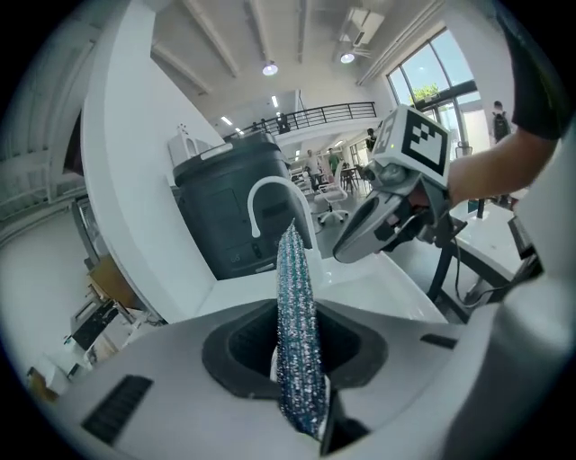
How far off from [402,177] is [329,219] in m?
2.195

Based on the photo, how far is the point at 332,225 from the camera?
2.187 metres

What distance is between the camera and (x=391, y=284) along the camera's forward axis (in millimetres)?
324

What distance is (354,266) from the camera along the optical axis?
440mm

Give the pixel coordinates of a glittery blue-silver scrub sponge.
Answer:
(295, 306)

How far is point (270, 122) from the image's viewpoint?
449.1 centimetres

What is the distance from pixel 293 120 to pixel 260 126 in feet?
4.347

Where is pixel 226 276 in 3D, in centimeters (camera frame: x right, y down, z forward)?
(-33.3, 25.1, 65.0)

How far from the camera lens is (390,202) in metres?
0.118

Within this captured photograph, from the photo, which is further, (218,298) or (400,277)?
(218,298)

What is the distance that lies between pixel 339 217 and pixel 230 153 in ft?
6.499

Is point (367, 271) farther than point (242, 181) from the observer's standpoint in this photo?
No

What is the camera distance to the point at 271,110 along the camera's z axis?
427.4 centimetres

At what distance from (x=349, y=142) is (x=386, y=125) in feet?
20.118

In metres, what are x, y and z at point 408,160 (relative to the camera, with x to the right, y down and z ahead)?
(0.104, -0.060, 0.087)

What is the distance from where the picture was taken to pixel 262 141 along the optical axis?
1.569ft

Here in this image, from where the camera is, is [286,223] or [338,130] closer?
[286,223]

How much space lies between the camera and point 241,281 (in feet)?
1.702
